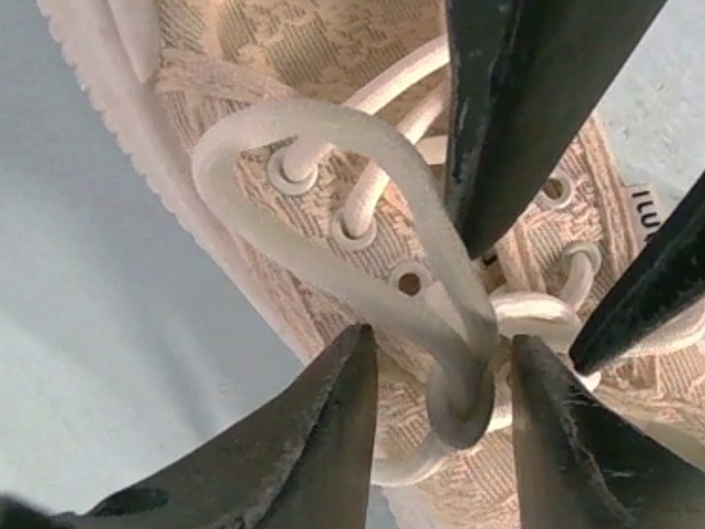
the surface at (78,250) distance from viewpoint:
19.4 cm
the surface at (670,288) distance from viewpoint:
9.1 cm
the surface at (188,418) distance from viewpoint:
20.6 cm
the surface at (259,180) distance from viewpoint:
15.2 cm
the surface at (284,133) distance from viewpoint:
13.0 cm
